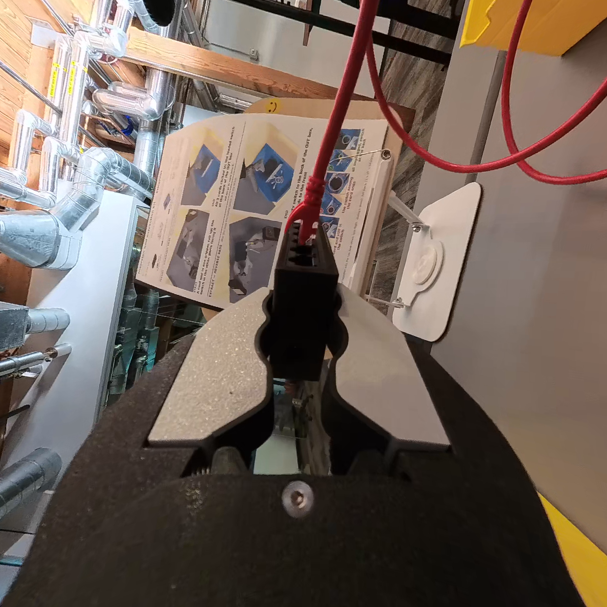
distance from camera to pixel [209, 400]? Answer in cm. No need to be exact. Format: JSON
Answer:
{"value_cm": 7}
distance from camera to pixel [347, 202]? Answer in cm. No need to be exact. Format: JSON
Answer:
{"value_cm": 35}
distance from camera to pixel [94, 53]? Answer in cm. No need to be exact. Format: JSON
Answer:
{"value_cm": 230}
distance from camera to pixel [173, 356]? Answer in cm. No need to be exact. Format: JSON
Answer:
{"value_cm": 8}
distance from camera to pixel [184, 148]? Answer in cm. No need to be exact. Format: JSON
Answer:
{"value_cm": 47}
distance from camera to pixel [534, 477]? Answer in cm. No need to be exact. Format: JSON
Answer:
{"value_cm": 22}
